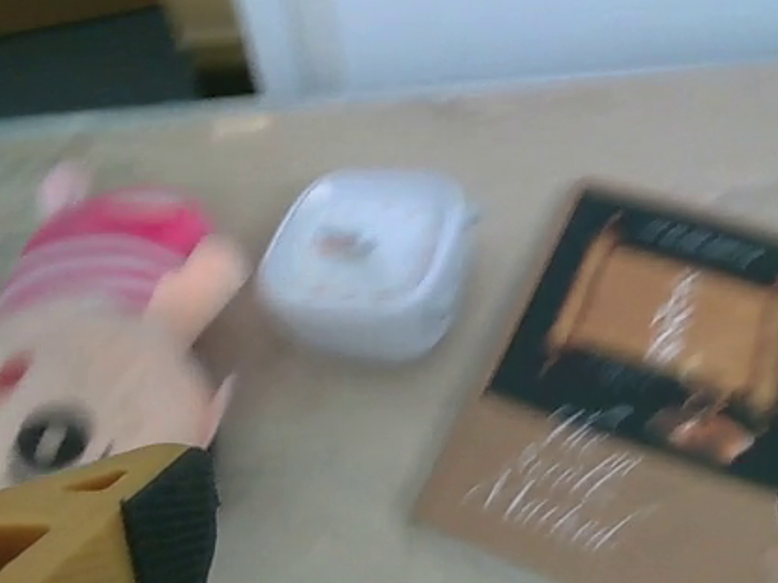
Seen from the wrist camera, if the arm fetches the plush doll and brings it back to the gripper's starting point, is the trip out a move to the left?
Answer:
yes
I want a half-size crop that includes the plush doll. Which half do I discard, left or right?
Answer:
right
